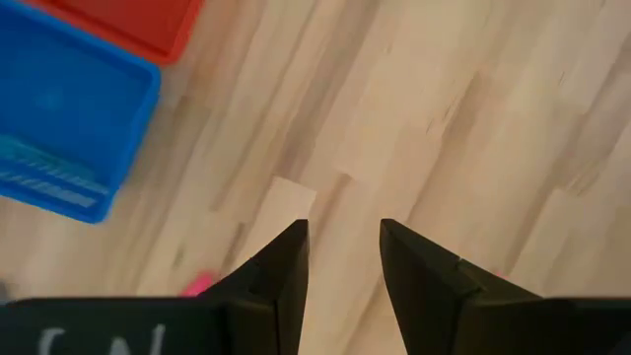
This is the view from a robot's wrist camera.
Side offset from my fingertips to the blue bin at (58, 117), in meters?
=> left: 0.21
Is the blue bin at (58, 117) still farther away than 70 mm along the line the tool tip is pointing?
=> Yes
